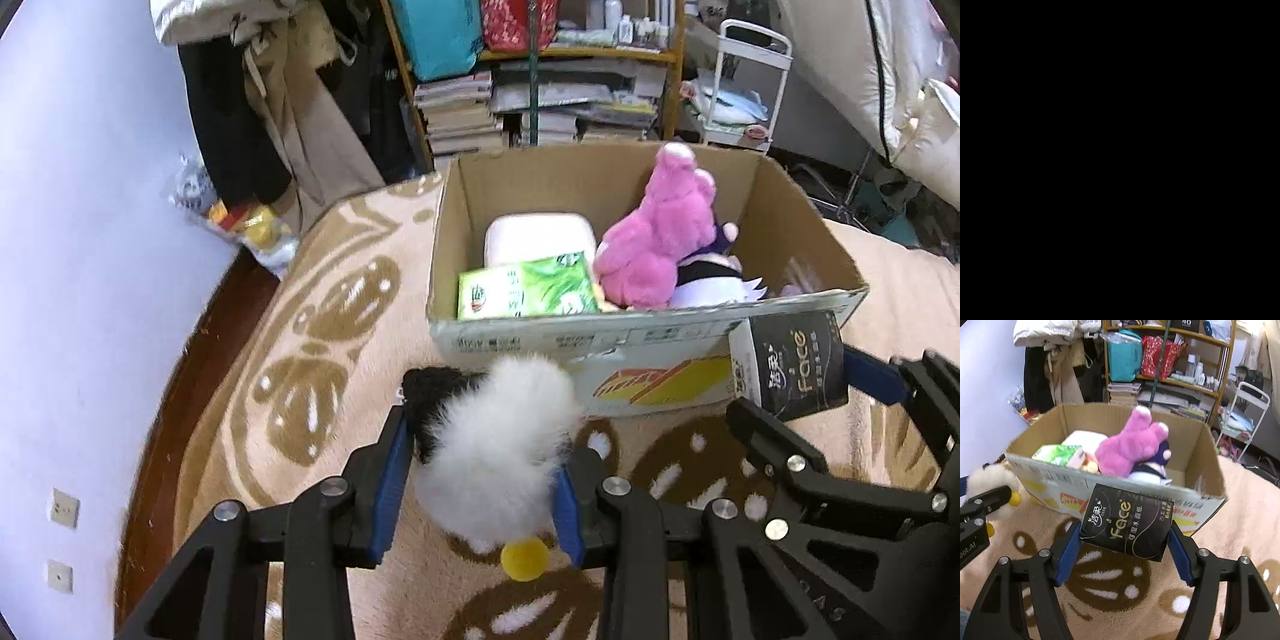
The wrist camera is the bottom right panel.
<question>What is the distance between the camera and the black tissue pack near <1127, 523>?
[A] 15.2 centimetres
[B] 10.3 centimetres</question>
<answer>[B]</answer>
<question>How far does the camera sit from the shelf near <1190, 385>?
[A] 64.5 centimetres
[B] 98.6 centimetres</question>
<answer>[A]</answer>
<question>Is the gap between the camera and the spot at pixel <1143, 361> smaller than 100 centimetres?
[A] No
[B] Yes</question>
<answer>[B]</answer>
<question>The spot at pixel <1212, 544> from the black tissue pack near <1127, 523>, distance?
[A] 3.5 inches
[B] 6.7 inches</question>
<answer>[B]</answer>
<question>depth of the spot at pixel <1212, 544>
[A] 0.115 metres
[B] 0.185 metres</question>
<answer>[B]</answer>
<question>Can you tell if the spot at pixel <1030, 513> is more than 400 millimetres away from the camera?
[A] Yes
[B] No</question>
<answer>[B]</answer>
